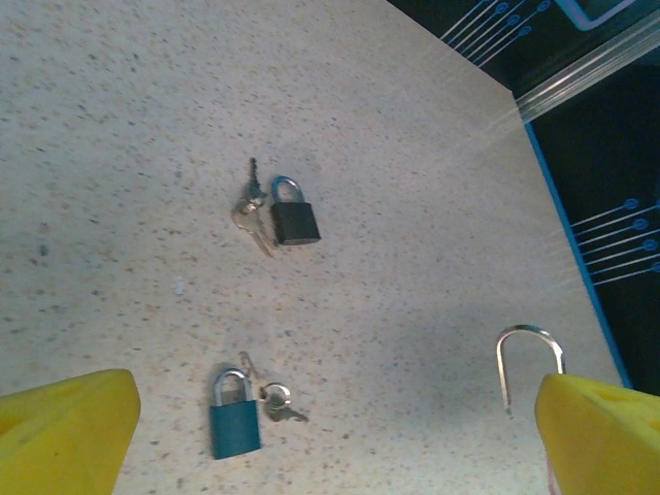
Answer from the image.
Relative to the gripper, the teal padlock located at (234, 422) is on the left.
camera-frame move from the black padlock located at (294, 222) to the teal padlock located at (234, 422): 2 cm to the left, 10 cm down and 7 cm back
